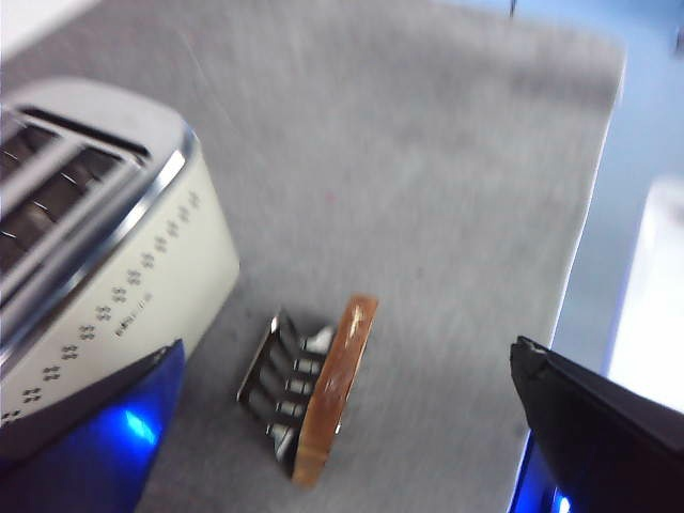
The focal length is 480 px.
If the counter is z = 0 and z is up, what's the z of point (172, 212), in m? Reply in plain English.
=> It's 0.156 m up.
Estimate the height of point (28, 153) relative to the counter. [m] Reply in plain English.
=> It's 0.161 m up.
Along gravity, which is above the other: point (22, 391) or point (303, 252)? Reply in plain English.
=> Point (22, 391) is higher.
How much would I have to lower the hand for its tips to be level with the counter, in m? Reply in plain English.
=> The tips are 0.271 m up.
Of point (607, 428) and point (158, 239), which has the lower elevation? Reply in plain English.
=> It's point (158, 239).
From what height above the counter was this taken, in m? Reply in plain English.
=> It's 0.396 m up.
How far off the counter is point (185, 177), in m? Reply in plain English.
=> It's 0.165 m up.
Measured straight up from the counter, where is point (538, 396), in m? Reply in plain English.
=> It's 0.297 m up.
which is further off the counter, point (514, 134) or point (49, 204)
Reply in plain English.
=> Point (49, 204) is higher.
